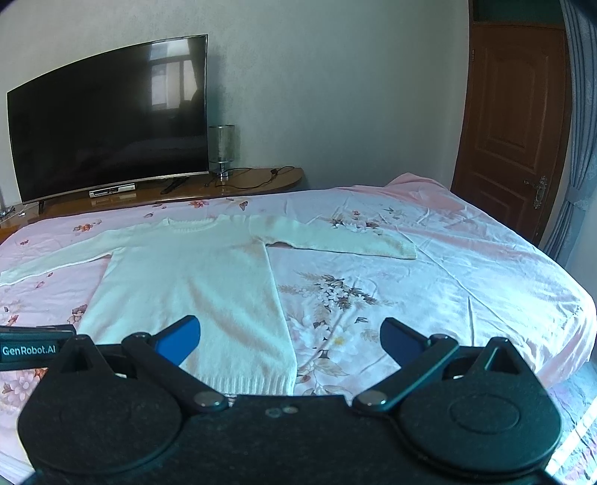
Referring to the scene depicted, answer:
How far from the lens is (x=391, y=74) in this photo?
1.405 meters

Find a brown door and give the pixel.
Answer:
[515, 123]

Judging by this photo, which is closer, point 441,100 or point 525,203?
point 525,203

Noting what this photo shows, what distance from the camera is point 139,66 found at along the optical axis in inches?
36.23

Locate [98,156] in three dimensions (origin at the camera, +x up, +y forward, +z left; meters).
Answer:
(0.485, 1.081, 0.958)

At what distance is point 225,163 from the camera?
141.0 centimetres

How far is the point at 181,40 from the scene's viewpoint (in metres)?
0.901

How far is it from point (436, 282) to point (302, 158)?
125.8cm

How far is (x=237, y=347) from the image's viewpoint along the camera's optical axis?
38.0cm

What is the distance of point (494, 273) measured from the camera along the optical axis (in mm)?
549

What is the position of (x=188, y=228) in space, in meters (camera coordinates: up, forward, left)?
(0.065, 0.703, 0.270)

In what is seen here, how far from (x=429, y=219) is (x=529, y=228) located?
3.334 feet

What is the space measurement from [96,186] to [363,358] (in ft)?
4.743

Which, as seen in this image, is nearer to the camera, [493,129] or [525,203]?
[525,203]

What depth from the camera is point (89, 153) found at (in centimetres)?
105.7

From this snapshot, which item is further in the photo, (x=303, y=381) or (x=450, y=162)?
(x=450, y=162)

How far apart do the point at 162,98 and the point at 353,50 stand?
111.2cm

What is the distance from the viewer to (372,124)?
155.9 cm
